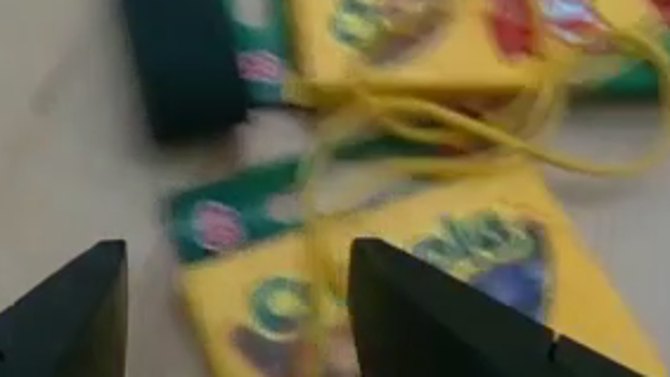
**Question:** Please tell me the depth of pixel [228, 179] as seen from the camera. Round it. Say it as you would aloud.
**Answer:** fifteen centimetres

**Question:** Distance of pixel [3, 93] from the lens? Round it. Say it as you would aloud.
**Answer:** fifteen centimetres

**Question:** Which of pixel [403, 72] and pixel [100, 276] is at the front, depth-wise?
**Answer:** pixel [100, 276]

